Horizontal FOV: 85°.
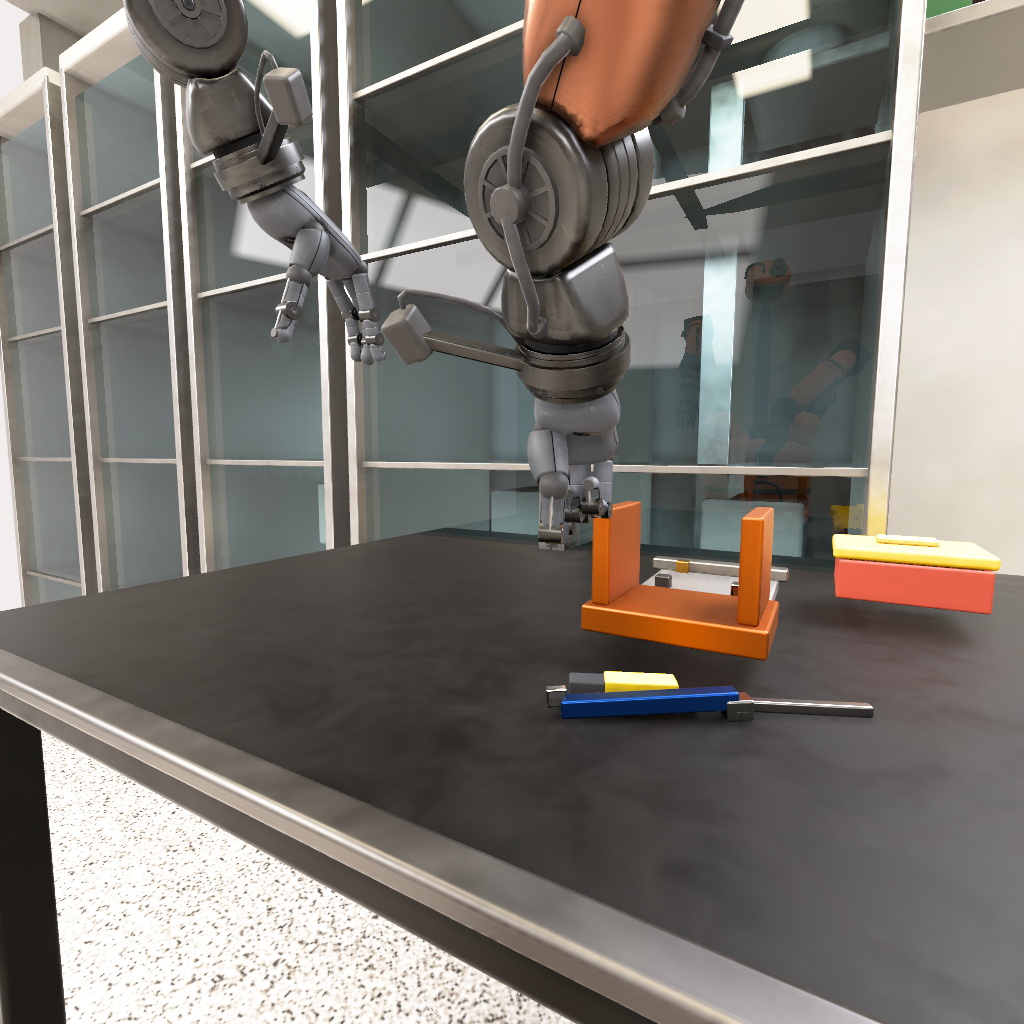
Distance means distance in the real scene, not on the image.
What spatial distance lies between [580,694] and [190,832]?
1.58 m

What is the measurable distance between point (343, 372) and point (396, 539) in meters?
0.50

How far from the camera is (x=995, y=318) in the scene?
4.805 feet

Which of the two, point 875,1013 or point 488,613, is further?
point 488,613

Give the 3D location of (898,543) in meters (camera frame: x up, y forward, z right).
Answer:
(-0.037, 0.647, 0.453)

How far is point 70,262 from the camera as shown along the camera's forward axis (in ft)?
6.73

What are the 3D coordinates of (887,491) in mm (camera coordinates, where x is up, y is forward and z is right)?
(31, 843, 573)

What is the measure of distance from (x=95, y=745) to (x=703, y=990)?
453 millimetres

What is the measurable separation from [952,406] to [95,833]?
8.534ft

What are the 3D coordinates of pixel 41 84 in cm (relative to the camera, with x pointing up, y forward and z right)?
(153.0, 197.7, -168.4)

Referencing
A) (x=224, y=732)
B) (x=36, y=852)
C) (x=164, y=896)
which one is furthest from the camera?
(x=164, y=896)

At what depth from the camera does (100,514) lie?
6.782 ft

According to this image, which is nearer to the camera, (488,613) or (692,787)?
(692,787)

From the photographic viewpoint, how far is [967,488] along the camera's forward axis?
1.52 m

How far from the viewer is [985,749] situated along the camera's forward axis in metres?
0.37

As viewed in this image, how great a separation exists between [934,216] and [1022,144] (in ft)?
0.73

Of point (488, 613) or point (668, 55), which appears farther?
point (488, 613)

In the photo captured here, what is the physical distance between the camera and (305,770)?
0.34 meters

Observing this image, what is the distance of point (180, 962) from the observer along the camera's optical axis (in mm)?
1106

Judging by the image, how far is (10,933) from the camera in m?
0.65

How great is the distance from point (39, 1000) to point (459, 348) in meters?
0.96

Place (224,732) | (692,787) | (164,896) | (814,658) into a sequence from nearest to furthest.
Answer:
(692,787), (224,732), (814,658), (164,896)

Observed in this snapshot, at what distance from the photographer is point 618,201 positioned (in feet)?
0.81
